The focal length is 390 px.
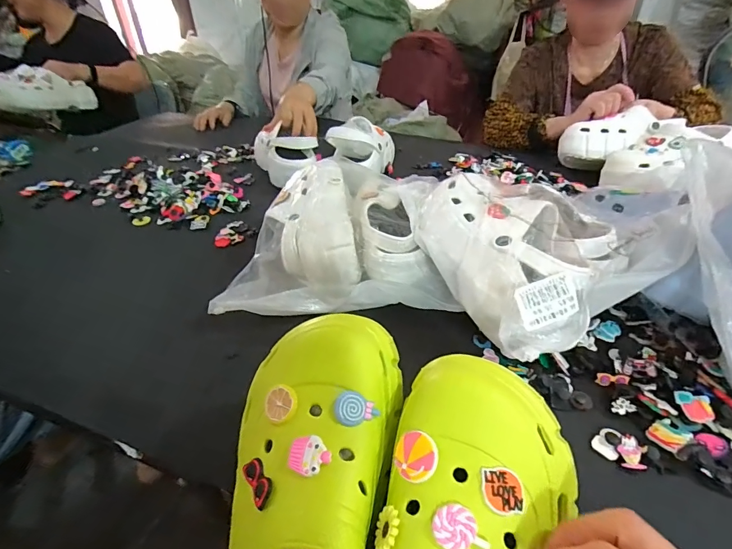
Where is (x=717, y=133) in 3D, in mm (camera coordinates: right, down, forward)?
(614, -246, 684)

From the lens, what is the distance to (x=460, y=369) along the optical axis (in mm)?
261

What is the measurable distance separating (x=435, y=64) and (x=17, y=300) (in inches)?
82.96

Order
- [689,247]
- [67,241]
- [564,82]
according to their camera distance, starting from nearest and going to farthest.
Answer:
[689,247], [67,241], [564,82]

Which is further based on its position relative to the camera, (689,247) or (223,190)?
(223,190)

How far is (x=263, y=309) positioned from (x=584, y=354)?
1.236ft

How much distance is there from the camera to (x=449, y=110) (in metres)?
2.340

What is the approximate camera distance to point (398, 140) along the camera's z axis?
1.040 metres

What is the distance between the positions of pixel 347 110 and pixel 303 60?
0.227 m

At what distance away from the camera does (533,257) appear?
0.380 meters

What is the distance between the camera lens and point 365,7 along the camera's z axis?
241.3cm

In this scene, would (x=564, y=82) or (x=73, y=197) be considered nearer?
(x=73, y=197)

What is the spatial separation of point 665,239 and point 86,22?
182.0 cm

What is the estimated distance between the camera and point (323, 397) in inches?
10.18

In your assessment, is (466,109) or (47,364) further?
(466,109)

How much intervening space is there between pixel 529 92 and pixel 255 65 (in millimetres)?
850

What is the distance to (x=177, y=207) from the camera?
0.723 metres

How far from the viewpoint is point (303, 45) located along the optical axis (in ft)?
3.784

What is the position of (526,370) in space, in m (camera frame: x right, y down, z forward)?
(0.167, 0.100, 0.407)

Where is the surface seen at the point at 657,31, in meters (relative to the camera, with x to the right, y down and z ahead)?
(0.677, -0.565, 0.909)

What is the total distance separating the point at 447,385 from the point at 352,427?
0.217ft

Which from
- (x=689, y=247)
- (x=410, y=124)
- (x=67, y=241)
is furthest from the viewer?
(x=410, y=124)

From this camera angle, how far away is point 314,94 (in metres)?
0.887
